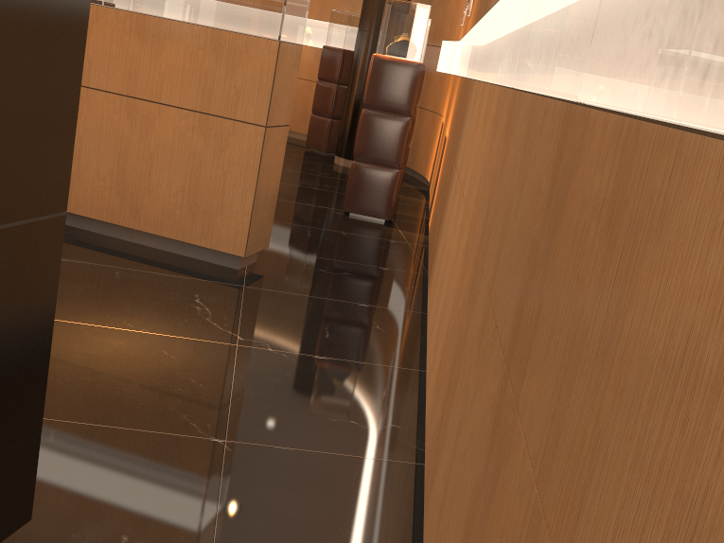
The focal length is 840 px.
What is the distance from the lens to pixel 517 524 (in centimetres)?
124

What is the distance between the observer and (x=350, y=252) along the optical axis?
21.1 feet

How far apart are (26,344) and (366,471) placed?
55.7 inches

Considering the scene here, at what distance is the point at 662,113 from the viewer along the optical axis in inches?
36.3

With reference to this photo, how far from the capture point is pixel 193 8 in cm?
505

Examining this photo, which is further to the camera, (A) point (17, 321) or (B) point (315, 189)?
(B) point (315, 189)

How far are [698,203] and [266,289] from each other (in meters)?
4.43

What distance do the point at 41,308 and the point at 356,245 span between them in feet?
15.2

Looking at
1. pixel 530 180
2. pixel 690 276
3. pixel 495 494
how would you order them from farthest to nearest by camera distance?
pixel 530 180, pixel 495 494, pixel 690 276

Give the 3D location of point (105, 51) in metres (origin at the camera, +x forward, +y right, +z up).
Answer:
(5.25, -1.61, 1.38)

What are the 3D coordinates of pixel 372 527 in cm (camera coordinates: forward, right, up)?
(274, 3, -83)

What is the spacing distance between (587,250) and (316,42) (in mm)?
12275

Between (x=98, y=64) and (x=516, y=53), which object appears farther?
(x=98, y=64)

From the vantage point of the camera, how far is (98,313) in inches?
163

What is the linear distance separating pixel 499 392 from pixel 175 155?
4.01 meters

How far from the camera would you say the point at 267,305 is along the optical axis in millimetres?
4775

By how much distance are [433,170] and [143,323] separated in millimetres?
5961

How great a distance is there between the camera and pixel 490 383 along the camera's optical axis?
1789 mm

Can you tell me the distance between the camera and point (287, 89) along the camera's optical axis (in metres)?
5.24

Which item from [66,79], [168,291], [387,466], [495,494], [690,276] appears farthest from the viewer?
[168,291]

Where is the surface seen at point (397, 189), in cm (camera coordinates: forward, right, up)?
(773, 32, 76)

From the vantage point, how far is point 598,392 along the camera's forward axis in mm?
944

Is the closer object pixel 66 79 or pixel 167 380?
pixel 66 79
